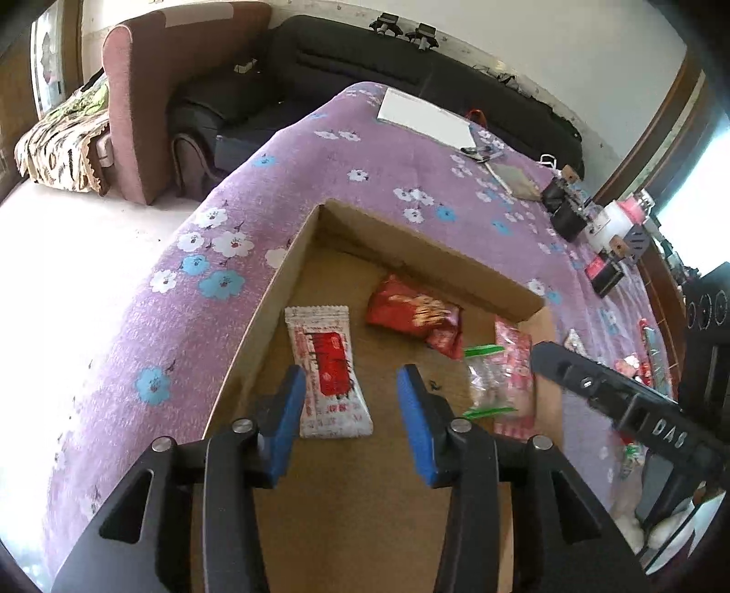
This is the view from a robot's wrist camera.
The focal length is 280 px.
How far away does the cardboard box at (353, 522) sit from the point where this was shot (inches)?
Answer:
Roughly 4.5 in
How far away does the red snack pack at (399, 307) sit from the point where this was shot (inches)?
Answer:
Roughly 6.9 in
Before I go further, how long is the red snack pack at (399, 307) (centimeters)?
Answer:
Roughly 6.5 cm
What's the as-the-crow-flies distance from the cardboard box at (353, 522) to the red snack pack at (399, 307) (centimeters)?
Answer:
Roughly 13.1 cm
